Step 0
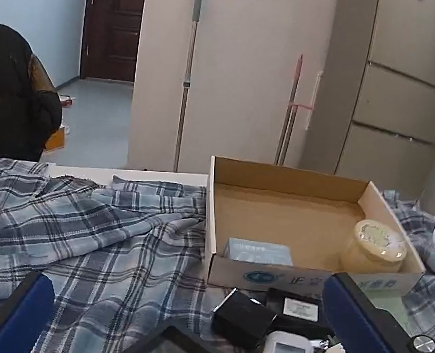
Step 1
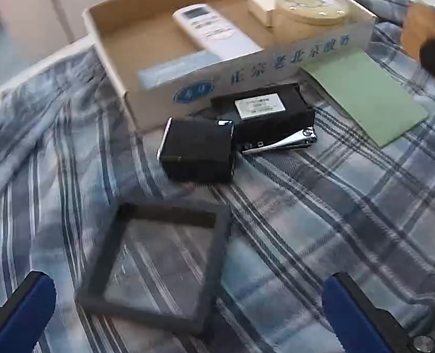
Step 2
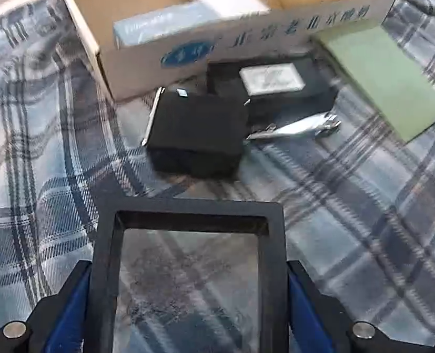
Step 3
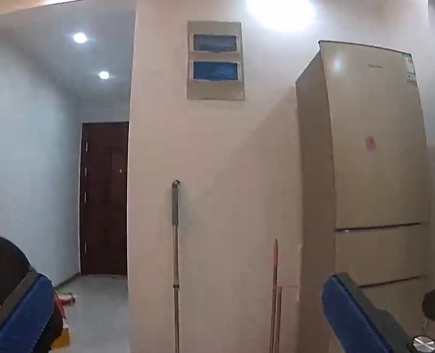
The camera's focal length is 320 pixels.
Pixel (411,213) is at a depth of 127.0 centimetres.
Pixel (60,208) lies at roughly 361.3 centimetres from the camera.
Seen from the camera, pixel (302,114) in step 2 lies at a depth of 17.0 centimetres.
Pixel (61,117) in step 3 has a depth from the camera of 361.7 centimetres.
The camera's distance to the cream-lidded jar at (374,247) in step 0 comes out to 30.4 centimetres.
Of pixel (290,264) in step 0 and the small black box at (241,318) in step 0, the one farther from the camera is pixel (290,264) in step 0.
